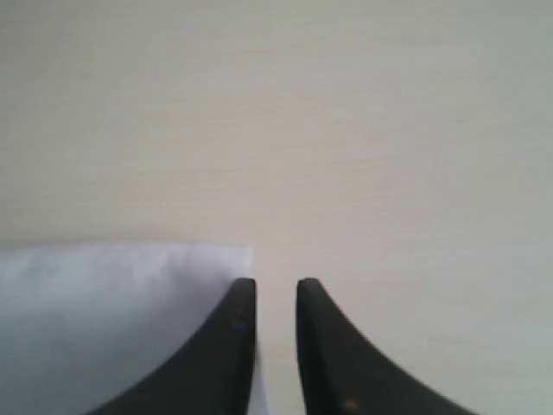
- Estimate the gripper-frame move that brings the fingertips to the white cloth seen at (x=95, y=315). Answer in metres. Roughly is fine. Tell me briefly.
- You'd move 0.07 metres left, 0.03 metres down and 0.04 metres forward.
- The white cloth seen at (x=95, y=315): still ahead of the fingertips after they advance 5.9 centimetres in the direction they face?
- No.
